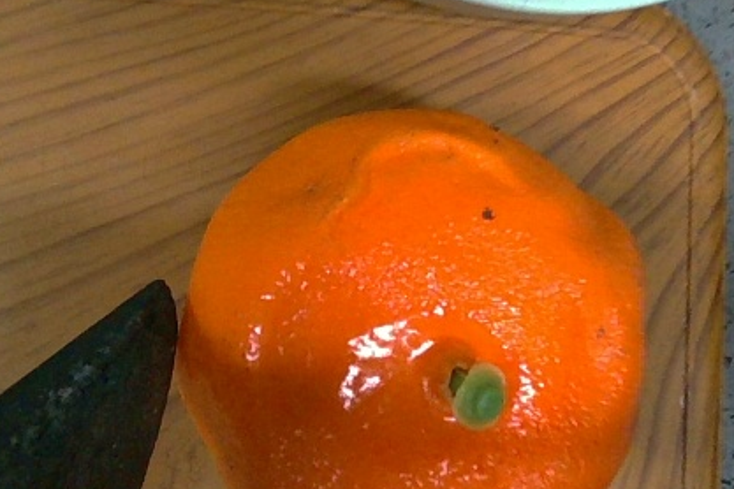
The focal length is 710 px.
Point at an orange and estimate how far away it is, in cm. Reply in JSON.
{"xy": [409, 356], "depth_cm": 8.8}
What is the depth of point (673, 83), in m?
0.16
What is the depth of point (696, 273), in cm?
16.0
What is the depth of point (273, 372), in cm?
8.8
